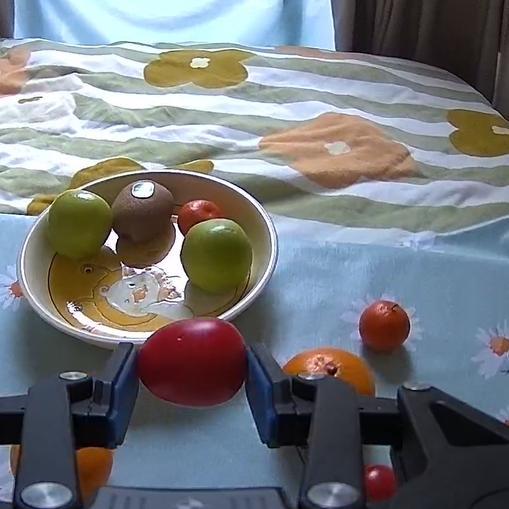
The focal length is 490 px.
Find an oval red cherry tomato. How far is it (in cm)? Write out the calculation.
Pixel: (195, 361)
Edge pixels: (191, 319), (191, 406)
Span in pixels = 406 − 319 = 87 px
True span ≈ 2.5 cm
Distance from the camera = focal length × true span ÷ span in pixels = 490 × 2.5 ÷ 87 = 14.1 cm
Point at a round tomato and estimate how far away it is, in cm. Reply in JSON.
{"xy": [379, 481], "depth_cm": 20.5}
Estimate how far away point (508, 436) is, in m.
0.064
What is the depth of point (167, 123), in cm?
99.0
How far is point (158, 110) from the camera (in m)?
1.023
